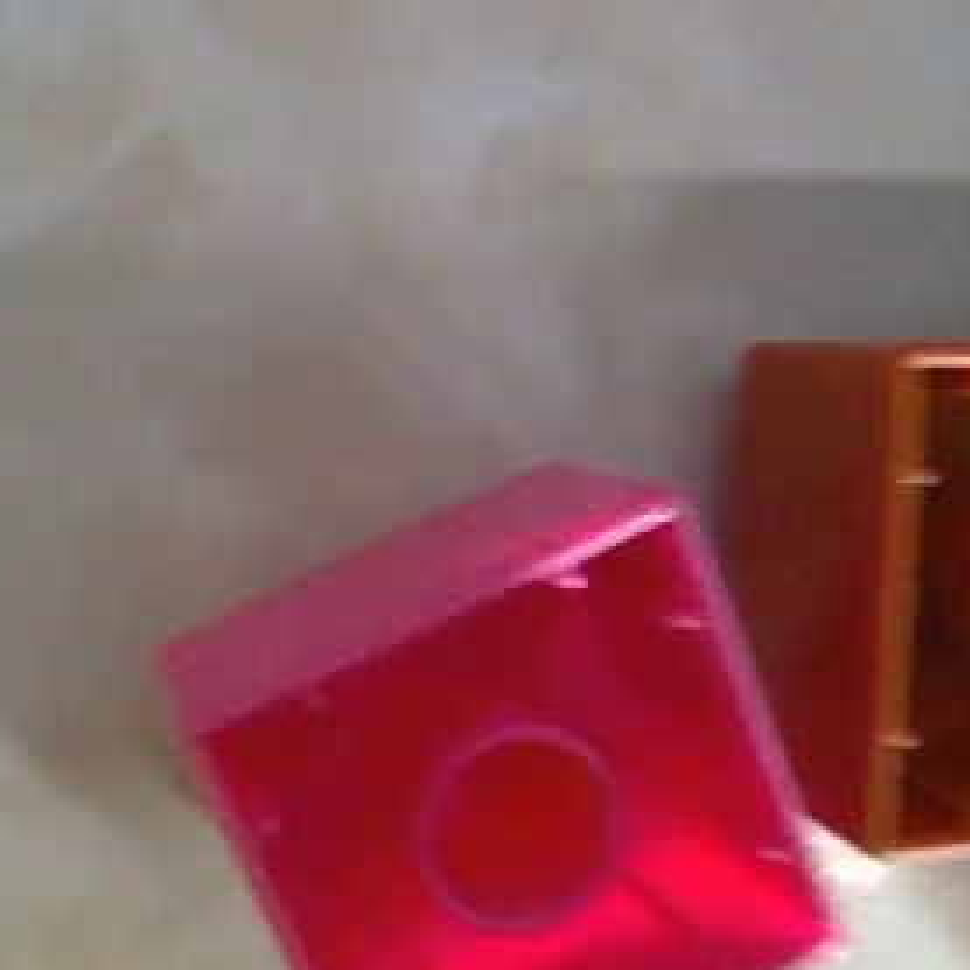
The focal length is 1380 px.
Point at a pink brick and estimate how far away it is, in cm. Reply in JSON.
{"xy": [492, 761], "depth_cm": 9.0}
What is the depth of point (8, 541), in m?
0.095
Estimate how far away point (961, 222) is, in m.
0.104
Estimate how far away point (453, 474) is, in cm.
10.0
